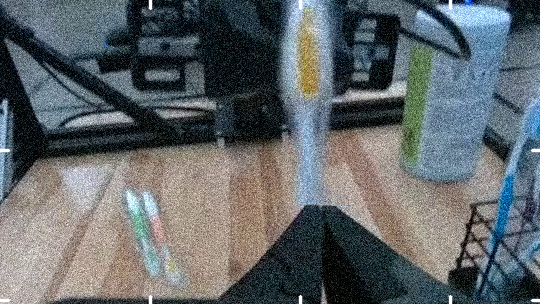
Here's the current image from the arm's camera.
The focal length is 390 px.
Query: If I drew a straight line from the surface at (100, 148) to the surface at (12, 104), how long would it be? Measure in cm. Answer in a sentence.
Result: The distance separating the surface at (100, 148) and the surface at (12, 104) is roughly 13.7 cm.
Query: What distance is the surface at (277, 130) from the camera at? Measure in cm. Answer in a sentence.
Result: Seen from the camera, the surface at (277, 130) lies at a depth of 64.6 cm.
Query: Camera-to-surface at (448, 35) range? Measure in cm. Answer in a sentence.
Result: The surface at (448, 35) appears at a camera distance of 42.2 cm.
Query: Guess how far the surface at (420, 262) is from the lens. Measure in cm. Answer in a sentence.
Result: The surface at (420, 262) lies at roughly 40.0 cm from the camera.
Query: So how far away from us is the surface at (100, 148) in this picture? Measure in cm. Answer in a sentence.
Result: The image puts the surface at (100, 148) at a depth of 64.4 cm.
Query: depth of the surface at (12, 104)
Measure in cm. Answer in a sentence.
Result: Seen from the camera, the surface at (12, 104) lies at a depth of 59.3 cm.
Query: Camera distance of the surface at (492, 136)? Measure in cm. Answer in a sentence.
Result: The estimated depth of the surface at (492, 136) from the camera is 58.6 cm.
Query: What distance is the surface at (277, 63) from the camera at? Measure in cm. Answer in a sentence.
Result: From the lens, the surface at (277, 63) is about 19.3 cm away.
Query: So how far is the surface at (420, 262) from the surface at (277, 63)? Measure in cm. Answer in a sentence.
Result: The distance separating the surface at (420, 262) and the surface at (277, 63) is roughly 30.6 cm.
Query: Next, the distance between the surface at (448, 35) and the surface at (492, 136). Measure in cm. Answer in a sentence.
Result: The estimated distance from the surface at (492, 136) to the surface at (448, 35) is 24.7 cm.
